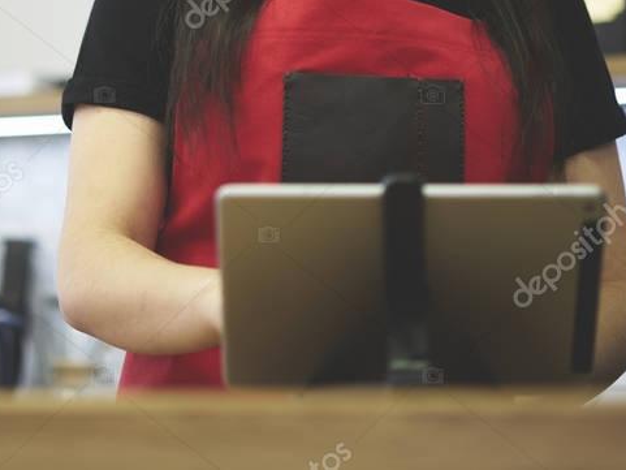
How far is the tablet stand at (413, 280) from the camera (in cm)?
225.0
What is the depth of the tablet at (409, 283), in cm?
229.5
